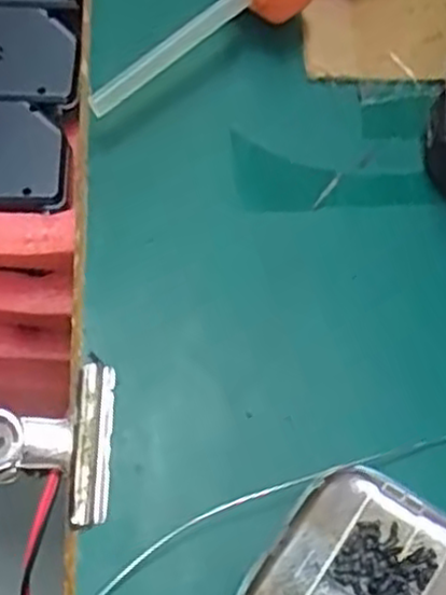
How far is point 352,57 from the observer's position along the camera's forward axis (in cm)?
30.2

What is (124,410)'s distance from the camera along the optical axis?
0.244 meters

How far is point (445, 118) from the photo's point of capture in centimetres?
26.8

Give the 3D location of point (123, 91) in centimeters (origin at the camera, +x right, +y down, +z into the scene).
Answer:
(-3.5, -7.0, 27.9)

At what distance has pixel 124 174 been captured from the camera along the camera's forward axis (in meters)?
0.279

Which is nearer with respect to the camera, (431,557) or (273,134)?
(431,557)

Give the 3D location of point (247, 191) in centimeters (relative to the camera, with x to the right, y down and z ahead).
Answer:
(0.8, -3.5, 27.6)

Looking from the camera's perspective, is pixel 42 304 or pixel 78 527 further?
pixel 42 304

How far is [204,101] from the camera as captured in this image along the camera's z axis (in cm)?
29.2

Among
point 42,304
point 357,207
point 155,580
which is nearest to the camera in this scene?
point 155,580

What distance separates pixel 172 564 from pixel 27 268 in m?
0.202

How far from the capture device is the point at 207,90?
0.967ft

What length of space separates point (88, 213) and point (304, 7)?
111mm

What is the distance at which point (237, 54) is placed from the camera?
0.304 m

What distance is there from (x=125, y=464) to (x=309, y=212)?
0.351 feet

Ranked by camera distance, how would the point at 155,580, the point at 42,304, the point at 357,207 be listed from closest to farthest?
the point at 155,580 < the point at 357,207 < the point at 42,304

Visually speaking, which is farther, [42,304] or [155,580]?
[42,304]

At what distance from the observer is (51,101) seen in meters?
0.403

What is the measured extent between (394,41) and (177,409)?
6.31 inches

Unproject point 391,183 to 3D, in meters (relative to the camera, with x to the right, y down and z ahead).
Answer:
(0.059, -0.039, 0.286)

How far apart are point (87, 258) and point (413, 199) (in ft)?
0.378

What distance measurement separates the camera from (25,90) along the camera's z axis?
15.79 inches
